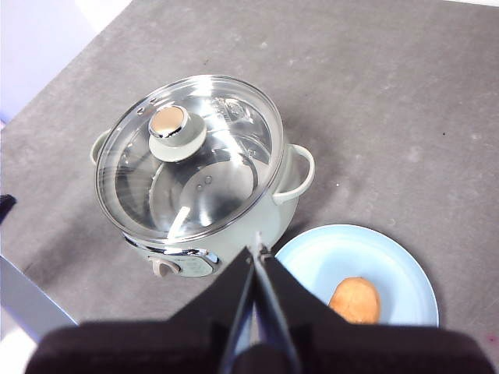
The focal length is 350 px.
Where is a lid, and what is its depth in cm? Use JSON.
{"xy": [185, 178], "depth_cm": 54.4}
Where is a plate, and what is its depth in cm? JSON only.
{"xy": [326, 255], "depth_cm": 45.7}
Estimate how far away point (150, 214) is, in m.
0.48
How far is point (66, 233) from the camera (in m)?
0.58
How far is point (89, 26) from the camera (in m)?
1.46
